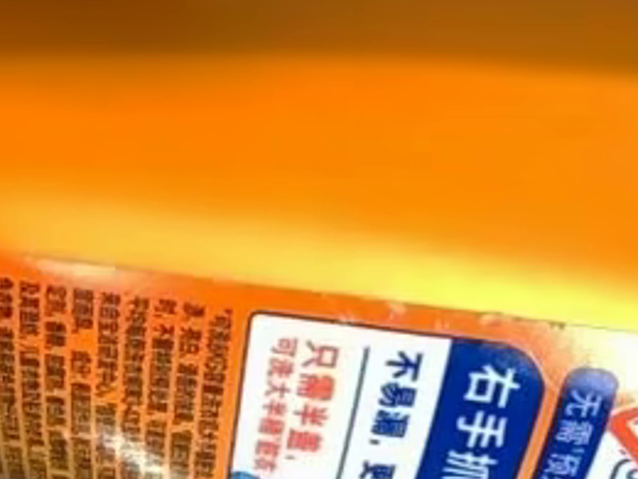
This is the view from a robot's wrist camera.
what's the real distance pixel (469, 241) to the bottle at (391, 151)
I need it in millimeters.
roughly 10 mm
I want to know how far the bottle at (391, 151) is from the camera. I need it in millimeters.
roughly 92 mm
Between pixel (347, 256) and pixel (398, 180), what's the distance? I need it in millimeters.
roughly 7 mm
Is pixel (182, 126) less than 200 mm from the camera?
yes
